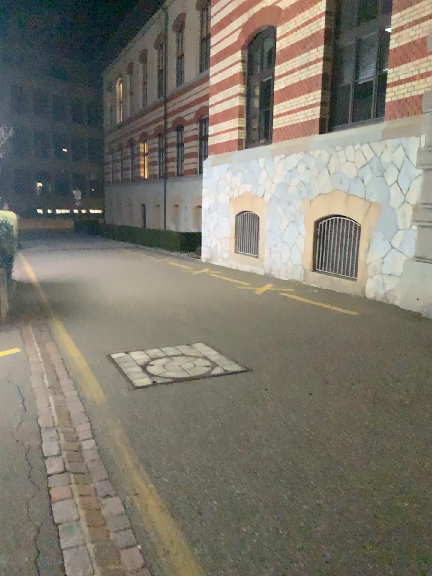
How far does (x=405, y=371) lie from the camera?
4.33 metres

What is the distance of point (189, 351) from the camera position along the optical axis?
499 cm

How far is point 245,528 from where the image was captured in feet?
7.37

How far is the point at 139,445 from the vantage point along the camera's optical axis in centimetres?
304

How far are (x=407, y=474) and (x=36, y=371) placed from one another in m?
3.17

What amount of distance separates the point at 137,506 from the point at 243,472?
63 centimetres

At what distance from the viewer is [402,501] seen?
2441 millimetres

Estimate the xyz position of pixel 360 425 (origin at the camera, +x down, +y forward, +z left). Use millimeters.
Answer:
(989, 3303, -998)

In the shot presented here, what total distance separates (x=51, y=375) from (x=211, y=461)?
200 centimetres

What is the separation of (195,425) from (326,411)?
3.19 ft

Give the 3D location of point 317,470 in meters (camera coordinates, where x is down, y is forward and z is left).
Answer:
(1.08, 2.74, -0.58)

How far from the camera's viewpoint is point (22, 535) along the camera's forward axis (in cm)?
214

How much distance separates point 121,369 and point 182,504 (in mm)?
2170

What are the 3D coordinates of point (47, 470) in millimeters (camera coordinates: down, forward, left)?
(1058, 2689, 941)

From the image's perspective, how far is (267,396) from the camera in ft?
12.6

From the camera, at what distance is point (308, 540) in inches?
85.1

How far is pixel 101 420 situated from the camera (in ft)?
11.1
